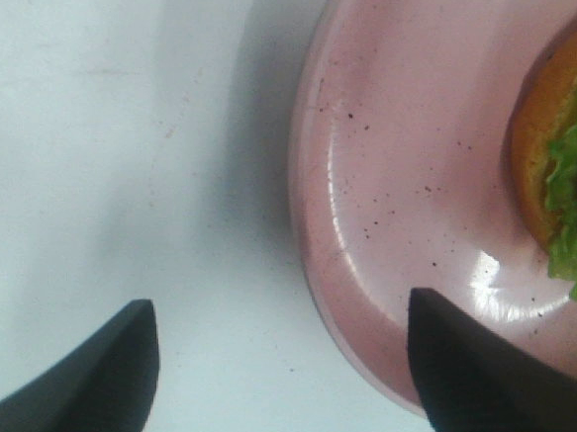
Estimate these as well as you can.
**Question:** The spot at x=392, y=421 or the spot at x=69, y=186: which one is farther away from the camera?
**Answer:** Farther: the spot at x=392, y=421

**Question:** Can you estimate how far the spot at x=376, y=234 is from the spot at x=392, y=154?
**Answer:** Somewhere around 2.9cm.

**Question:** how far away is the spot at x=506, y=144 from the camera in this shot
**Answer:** The spot at x=506, y=144 sits about 18.5cm away.

